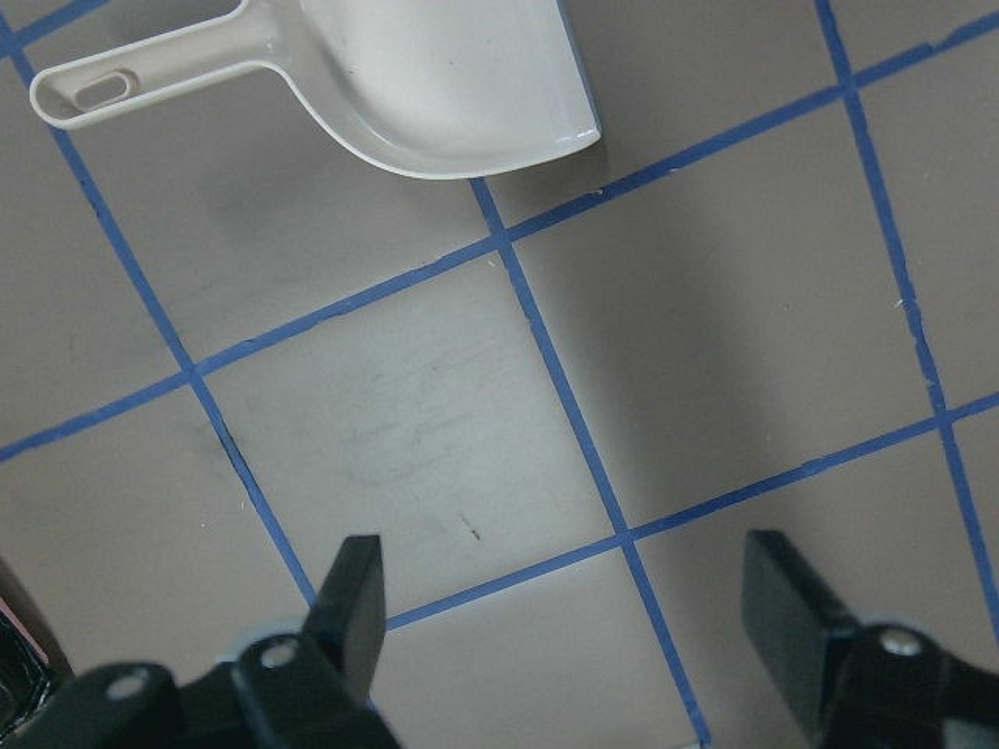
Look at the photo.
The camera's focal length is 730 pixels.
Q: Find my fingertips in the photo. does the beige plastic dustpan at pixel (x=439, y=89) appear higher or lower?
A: Higher
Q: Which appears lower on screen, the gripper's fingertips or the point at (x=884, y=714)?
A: The point at (x=884, y=714)
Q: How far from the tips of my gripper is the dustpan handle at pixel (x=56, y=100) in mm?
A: 405 mm
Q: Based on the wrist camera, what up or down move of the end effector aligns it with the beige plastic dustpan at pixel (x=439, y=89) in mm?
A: Up: 150 mm
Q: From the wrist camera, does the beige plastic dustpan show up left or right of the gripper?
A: Left
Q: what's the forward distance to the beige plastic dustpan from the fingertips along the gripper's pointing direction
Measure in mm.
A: 334 mm
